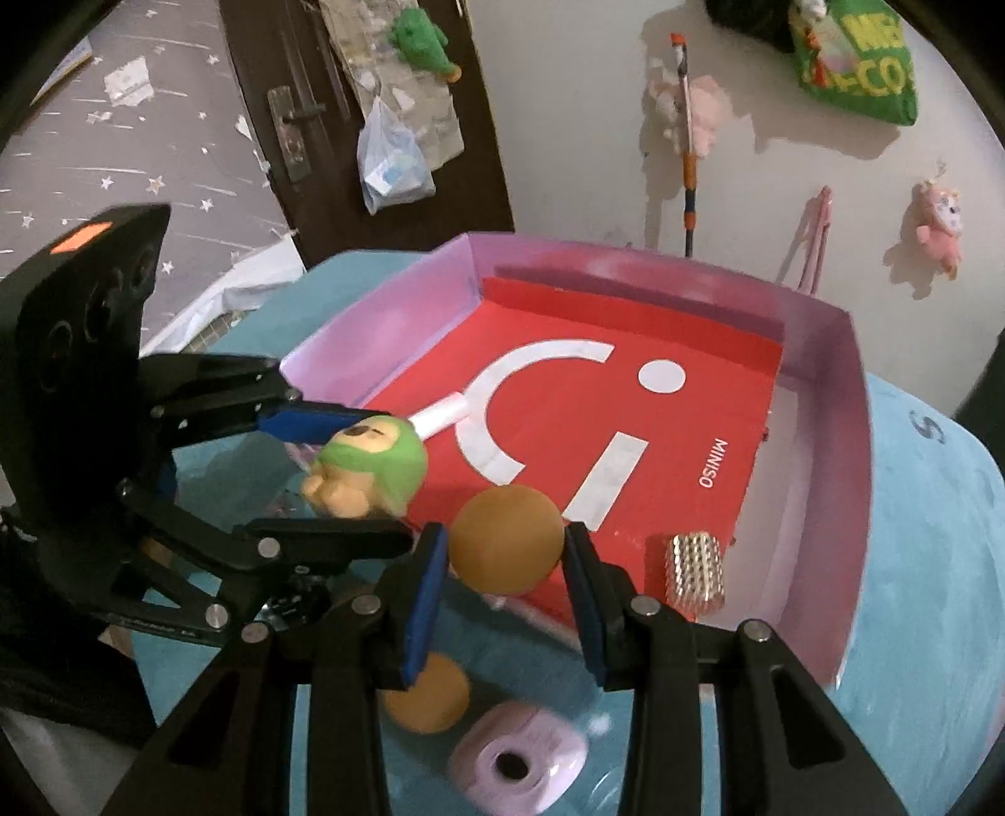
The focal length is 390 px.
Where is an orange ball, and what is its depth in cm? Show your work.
Location: (506, 540)
Edges: (505, 485), (508, 596)
Size in pixels = √((508 − 505)² + (596 − 485)²) = 111 px
Actual size ≈ 3.5 cm
Depth = focal length × actual size / size in pixels = 390 × 3.5 / 111 = 12.3 cm
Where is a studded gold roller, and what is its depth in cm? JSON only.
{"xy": [695, 575], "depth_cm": 13.4}
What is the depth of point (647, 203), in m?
0.968
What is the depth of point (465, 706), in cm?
12.8
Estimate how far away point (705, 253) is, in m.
0.963
